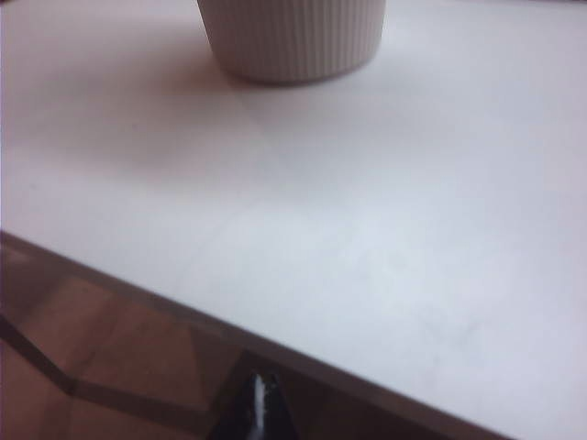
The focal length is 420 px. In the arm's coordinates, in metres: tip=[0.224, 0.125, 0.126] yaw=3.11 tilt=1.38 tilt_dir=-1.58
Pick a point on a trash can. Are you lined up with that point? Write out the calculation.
Trash can: pixel (292, 41)
Going straight down, the gripper lands: below the picture
Gap right in the picture ≈ -0.011 m
Gap up in the picture ≈ 0.350 m
Picture right, in the arm's axes = (cos(yaw), sin(yaw)) = (cos(3.11), sin(3.11)) = (-1.000, 0.032)
Picture up, in the arm's axes = (-sin(yaw), cos(yaw)) = (-0.032, -1.000)
Move = gap right × picture right + gap up × picture up = -0.011 × (-1.000, 0.032) + 0.350 × (-0.032, -1.000) = (0.000, -0.350) m
New position = tip + move = (0.224, 0.125) + (0.000, -0.350) = (0.224, -0.225) m
Distance to move = √(0.000² + (-0.350)²) = 0.350 m
Lined up (within 0.02 m)? 0.350 ≥ 0.02, so no
